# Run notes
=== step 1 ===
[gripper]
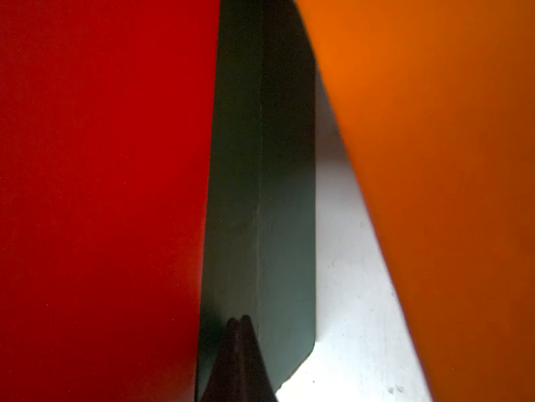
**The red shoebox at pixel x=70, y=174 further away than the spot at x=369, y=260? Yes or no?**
no

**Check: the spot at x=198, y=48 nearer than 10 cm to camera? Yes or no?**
yes

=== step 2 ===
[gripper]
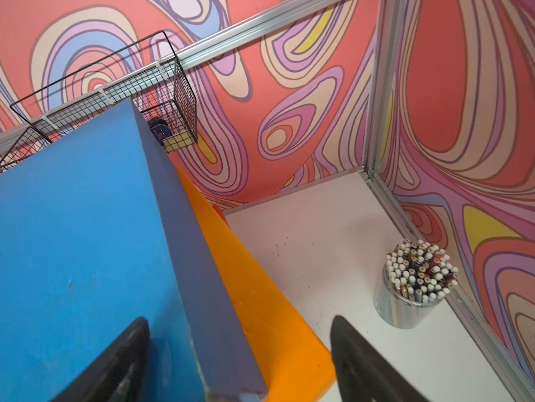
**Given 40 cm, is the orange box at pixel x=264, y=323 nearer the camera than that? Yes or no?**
yes

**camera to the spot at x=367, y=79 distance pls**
57.9 cm

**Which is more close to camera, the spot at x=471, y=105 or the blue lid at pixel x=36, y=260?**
the blue lid at pixel x=36, y=260

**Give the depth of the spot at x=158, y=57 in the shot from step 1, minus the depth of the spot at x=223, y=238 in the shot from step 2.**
-18.7 cm

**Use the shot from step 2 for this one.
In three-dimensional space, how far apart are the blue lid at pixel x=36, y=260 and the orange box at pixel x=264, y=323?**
18.2 cm

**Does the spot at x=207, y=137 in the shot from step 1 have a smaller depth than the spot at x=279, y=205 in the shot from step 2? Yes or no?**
yes

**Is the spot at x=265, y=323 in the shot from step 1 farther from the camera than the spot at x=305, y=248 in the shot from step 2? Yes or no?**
no

